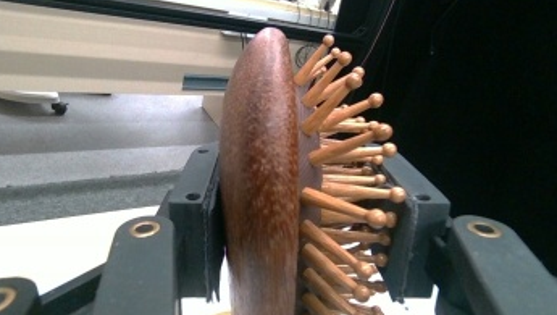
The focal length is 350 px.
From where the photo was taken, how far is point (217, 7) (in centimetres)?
124.4

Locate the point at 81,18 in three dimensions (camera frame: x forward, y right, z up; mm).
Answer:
(1060, -625, 441)

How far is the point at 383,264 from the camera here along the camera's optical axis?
8.8cm

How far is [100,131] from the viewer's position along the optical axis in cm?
159.4

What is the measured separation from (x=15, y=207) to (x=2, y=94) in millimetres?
686

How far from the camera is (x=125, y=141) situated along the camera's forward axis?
1.580 metres

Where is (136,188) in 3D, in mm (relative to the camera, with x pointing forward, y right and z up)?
(1342, -557, -120)

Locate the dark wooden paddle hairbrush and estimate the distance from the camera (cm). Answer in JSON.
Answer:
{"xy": [262, 199], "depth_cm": 7.0}

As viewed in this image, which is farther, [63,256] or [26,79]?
[26,79]

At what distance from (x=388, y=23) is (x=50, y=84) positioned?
3.877ft

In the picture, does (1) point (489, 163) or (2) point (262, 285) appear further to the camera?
(1) point (489, 163)

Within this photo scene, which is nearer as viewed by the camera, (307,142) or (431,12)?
(307,142)

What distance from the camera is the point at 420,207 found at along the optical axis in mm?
80

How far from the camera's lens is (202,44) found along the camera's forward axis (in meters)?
1.320

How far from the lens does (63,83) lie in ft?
3.805

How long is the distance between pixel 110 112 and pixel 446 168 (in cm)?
157.5

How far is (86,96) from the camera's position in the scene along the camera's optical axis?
6.049 ft

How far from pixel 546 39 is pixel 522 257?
1204mm
